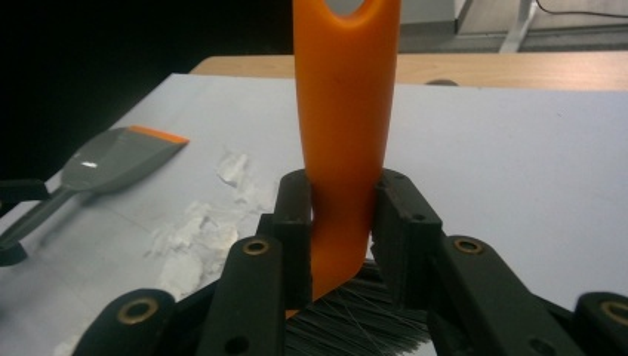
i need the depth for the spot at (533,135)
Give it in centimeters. 28.7
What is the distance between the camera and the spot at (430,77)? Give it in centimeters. 40.6
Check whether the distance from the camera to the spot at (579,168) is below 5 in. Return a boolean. False
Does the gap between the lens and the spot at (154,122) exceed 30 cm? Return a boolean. True
